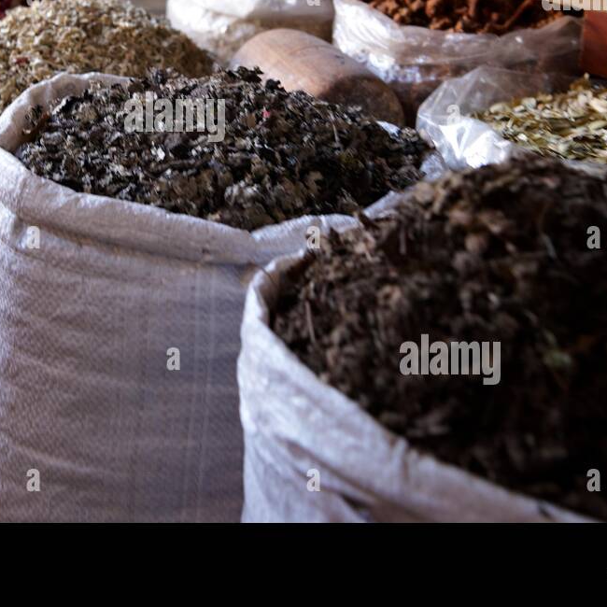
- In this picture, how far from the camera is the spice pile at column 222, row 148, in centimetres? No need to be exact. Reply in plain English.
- In this image, the depth of the spice pile at column 222, row 148 is roughly 184 centimetres.
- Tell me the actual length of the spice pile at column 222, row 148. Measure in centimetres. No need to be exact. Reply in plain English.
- The longest measurement of the spice pile at column 222, row 148 is around 42 centimetres.
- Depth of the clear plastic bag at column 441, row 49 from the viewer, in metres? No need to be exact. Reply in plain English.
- Measured from the camera, the clear plastic bag at column 441, row 49 is 2.18 metres away.
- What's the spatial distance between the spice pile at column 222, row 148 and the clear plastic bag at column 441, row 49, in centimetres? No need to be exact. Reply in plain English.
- The spice pile at column 222, row 148 and the clear plastic bag at column 441, row 49 sit about 46 centimetres from each other.
